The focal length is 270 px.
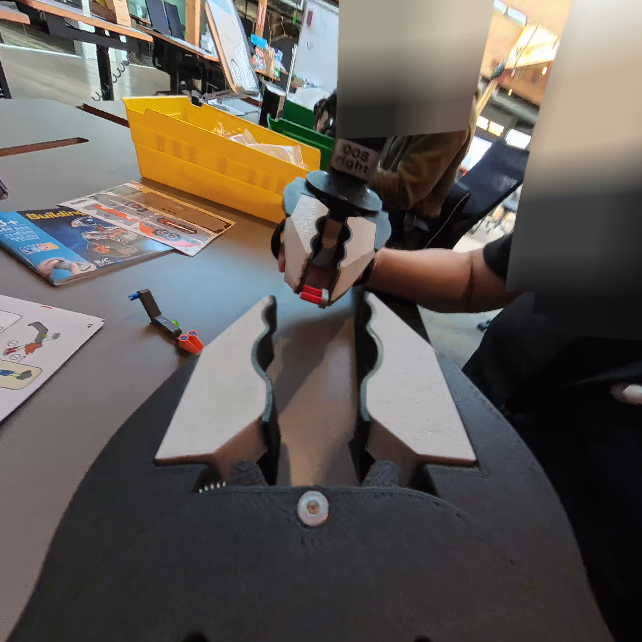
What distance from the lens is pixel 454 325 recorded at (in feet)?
6.672

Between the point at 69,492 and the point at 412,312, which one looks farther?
the point at 412,312

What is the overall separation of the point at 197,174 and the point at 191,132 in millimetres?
58

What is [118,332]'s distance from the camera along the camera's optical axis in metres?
0.226

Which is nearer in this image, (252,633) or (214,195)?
(252,633)

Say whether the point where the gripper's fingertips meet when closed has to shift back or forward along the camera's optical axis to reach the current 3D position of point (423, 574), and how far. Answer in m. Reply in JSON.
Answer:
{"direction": "back", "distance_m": 0.110}

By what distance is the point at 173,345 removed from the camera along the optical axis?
235mm

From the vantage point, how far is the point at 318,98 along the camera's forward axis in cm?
145.9

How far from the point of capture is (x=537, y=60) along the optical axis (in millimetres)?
4768

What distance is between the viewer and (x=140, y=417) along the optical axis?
0.072m

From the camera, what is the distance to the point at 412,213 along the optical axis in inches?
39.69

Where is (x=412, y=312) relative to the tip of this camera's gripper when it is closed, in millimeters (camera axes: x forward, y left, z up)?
(223, -128, -2)

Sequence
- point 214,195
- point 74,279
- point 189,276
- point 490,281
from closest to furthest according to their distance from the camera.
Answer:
point 74,279
point 189,276
point 490,281
point 214,195

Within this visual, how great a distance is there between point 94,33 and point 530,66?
22.336ft

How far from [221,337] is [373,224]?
0.176m

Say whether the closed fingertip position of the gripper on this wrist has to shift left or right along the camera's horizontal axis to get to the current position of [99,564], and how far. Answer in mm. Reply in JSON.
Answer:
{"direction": "left", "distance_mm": 38}

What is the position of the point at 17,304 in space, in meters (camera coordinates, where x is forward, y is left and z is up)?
(0.213, 0.241, 0.013)

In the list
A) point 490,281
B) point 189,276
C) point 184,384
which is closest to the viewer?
point 184,384

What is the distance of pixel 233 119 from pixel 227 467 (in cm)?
66.4

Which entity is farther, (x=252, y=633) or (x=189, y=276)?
(x=189, y=276)

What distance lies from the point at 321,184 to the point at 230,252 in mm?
187

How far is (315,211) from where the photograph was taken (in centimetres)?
20.8

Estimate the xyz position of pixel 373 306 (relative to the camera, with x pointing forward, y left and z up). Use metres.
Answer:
(0.119, -0.023, 0.007)

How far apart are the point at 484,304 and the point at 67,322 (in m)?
0.468

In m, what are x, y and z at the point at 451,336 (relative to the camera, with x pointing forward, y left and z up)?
(1.883, -0.915, -0.106)

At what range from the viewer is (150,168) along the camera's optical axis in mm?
437

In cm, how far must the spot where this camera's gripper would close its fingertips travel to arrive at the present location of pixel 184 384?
8.8
